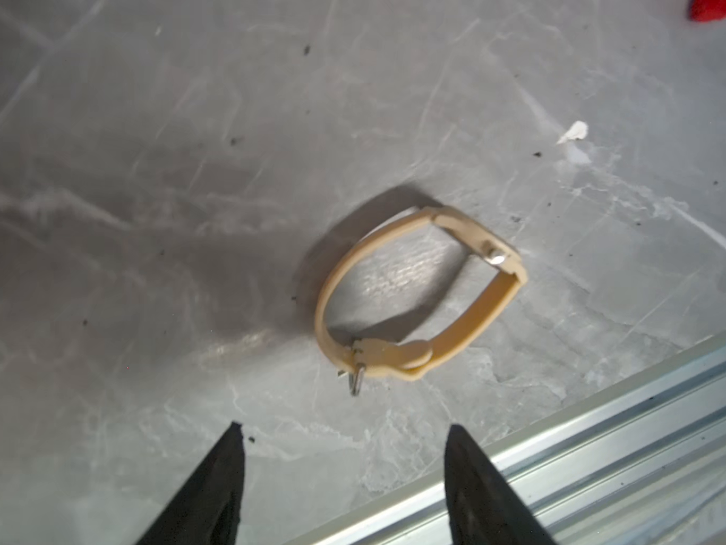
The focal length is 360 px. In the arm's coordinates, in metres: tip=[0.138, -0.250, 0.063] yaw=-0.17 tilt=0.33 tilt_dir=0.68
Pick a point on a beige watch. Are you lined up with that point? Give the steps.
Beige watch: pixel (372, 358)
Where the gripper would land: (324, 359)
Offset right in the picture ~ 0.017 m
Offset up in the picture ~ 0.002 m
Picture right, in the arm's axes = (cos(yaw), sin(yaw)) = (cos(-0.17), sin(-0.17)) = (0.986, -0.169)
Picture up, in the arm's axes = (-sin(yaw), cos(yaw)) = (0.169, 0.986)
Move = offset right * picture right + offset up * picture up = 0.017 * (0.986, -0.169) + 0.002 * (0.169, 0.986) = (0.017, -0.001) m
Goal = tip + move = (0.138, -0.250) + (0.017, -0.001) = (0.155, -0.251) m
Length of the move = sqrt(0.017**2 + (-0.001)**2) = 0.017 m
Lined up (within 0.02 m)? 0.017 < 0.02, so yes
